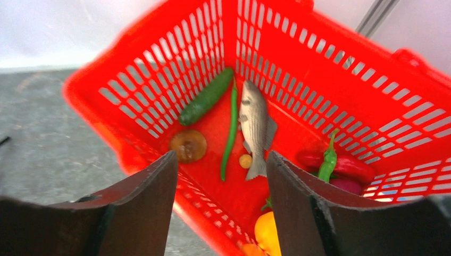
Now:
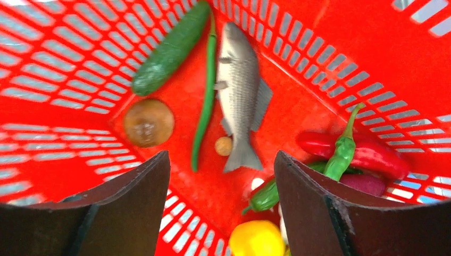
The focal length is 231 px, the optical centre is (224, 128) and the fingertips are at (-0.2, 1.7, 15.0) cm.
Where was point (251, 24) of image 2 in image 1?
[262, 82]
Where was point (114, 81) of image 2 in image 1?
[167, 115]
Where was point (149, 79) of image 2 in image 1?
[192, 113]
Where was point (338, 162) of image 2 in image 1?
[327, 165]
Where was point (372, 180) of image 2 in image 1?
[351, 182]
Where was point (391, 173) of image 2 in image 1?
[363, 175]
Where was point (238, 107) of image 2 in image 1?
[255, 133]
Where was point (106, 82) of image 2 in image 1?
[162, 115]
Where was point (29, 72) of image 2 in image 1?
[123, 107]
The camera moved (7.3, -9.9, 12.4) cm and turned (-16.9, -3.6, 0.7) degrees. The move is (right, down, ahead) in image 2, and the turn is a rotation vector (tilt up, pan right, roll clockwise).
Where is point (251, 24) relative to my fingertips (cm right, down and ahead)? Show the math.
In image 1: (262, 82)
Lens distortion: small
With the camera's turn undone = (262, 82) rotated by (16.9, 3.6, -0.7) degrees = (281, 2)
Shift in x = 281 - 251 = 30 px
Pixels from centre = 281 - 224 = 57 px
Depth = (focal length * move right - pixels from centre * move ahead) / shift = (231 * 7.3 - 57 * 12.4) / 30 = (1686.3 - 706.8) / 30 = 979.5 / 30 = 32.6 cm
Right of the camera = (x - centre x) * depth / focal length = (251 - 224) * 32.6 / 231 = 3.8 cm
Down from the camera = (y - centre y) * depth / focal length = (24 - 128) * 32.6 / 231 = -14.7 cm
Offset = (right, down, depth) - fingertips = (3.8, -14.7, 32.6) - (-0.2, 1.7, 15.0) = (4.0, -16.4, 17.6) cm
Between the fingers? no
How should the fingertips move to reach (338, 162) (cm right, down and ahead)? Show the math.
In image 1: (327, 165)
Lens distortion: small
With the camera's turn undone = (327, 165) rotated by (16.9, 3.6, -0.7) degrees = (345, 95)
Shift in y = 95 - 162 = -67 px
Pixels from centre = 95 - 128 = -33 px
Depth = (focal length * move down - pixels from centre * move ahead) / shift = (231 * (-9.9) - (-33) * 12.4) / (-67) = (-2286.9 - (-409.2)) / (-67) = -1877.7 / (-67) = 28.0 cm
Right of the camera = (x - centre x) * depth / focal length = (338 - 224) * 28.0 / 231 = 13.8 cm
Down from the camera = (y - centre y) * depth / focal length = (162 - 128) * 28.0 / 231 = 4.1 cm
Offset = (right, down, depth) - fingertips = (13.8, 4.1, 28.0) - (-0.2, 1.7, 15.0) = (14.0, 2.4, 13.0) cm
Between the fingers? no
